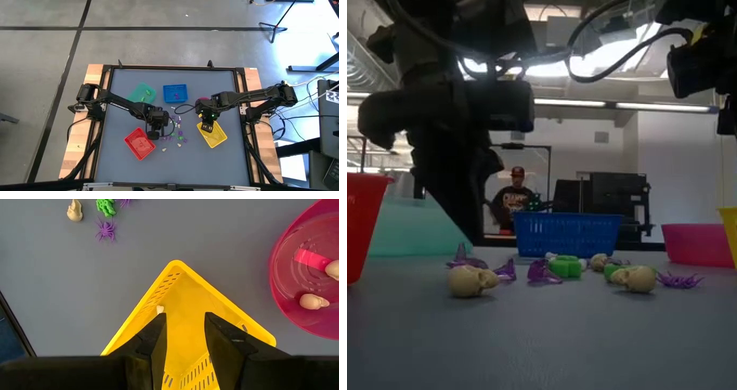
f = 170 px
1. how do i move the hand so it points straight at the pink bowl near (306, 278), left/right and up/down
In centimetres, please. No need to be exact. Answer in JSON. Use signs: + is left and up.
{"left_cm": -13, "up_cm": 1}
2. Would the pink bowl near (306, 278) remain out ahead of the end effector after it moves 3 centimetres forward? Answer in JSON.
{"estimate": true}
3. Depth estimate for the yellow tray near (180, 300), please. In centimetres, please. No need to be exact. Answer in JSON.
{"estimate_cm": 21}
